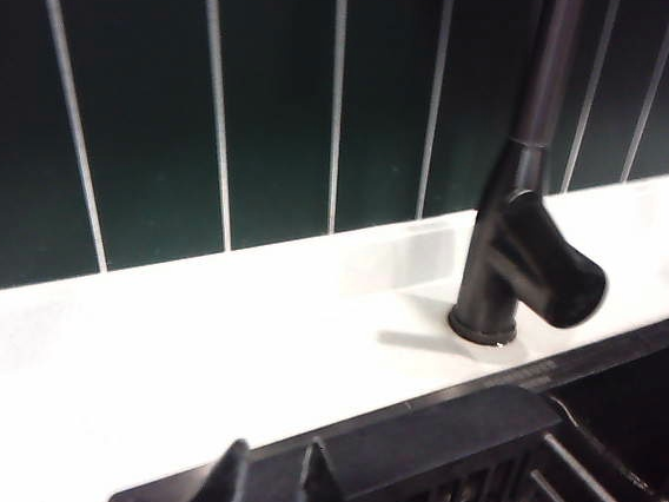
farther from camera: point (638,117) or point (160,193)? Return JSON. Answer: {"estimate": "point (638,117)"}
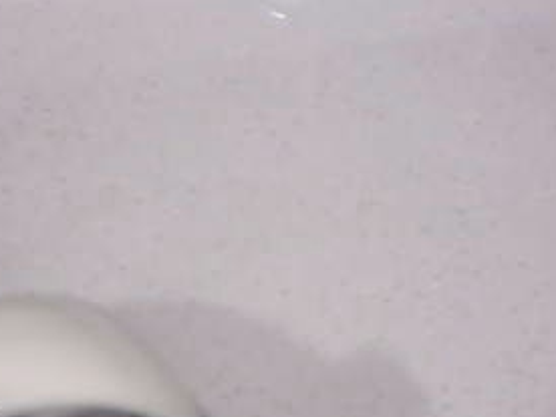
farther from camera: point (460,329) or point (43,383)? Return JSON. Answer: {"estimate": "point (460,329)"}
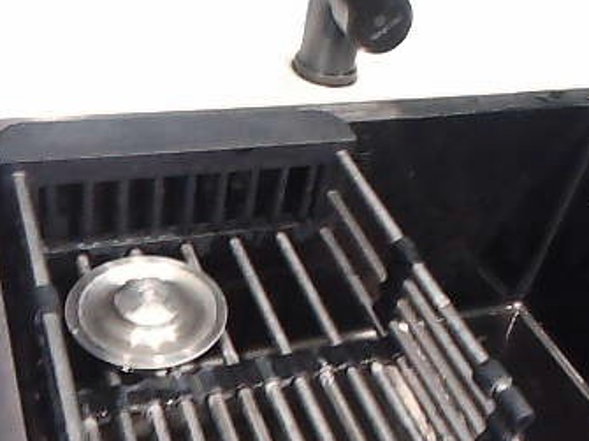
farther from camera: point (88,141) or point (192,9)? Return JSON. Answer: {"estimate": "point (192,9)"}
